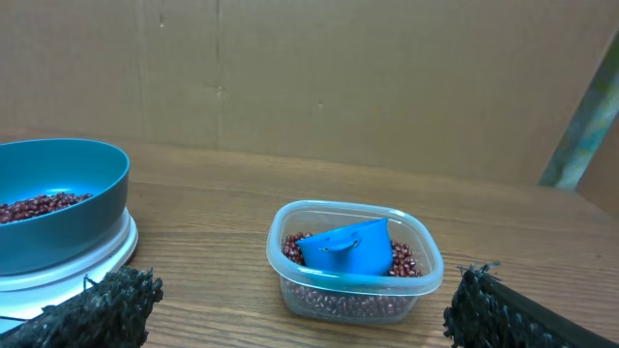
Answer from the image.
Work out how far left or right the scale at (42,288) is from the claw. Measure in cm. Roughly is fine.

23 cm to the left

how much further forward from the jaw tips to the scale
Measure in cm. Roughly is fine.

13 cm

Figure out whether the blue scoop at (349,249) lies left or right of the hand.

right

whats the distance gripper tips -> the bowl at (342,298)
Measure in cm. Roughly is fine.

19 cm

How far is the blue scoop at (349,249) in front of your fingers, counting only the gripper's forward direction? Measure in cm. Roughly is fine.

14 cm

